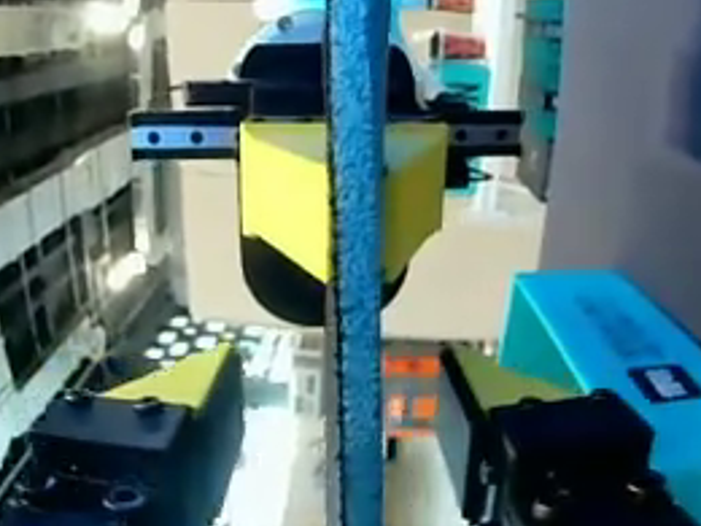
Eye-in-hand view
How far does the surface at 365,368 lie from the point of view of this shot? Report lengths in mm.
72 millimetres
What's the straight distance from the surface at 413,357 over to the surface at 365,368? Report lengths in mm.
4137 millimetres
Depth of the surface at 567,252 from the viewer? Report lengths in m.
0.831 metres
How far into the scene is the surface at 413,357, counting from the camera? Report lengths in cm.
412.6 centimetres
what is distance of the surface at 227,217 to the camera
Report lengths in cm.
247.9 centimetres
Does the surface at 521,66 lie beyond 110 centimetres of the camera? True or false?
True
